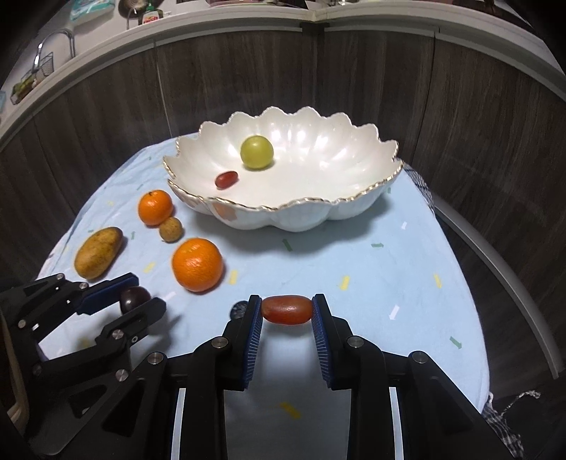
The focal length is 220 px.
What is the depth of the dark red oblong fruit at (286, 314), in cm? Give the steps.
Real size: about 1.6 cm
Opposite edges: (286, 295), (286, 325)
Size in pixels = 325 - 295 = 30 px
Depth = focal length * real size / size in pixels = 220 * 1.6 / 30 = 11.7 cm
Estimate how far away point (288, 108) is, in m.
0.569
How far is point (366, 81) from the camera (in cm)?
37.4
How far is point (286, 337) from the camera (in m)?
0.148
